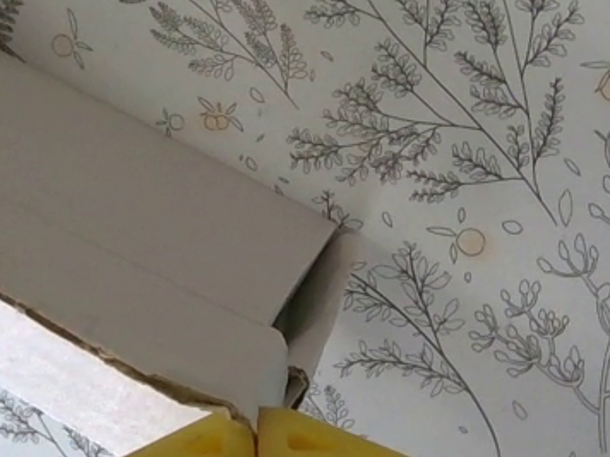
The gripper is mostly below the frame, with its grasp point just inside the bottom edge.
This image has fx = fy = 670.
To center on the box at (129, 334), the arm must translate left.
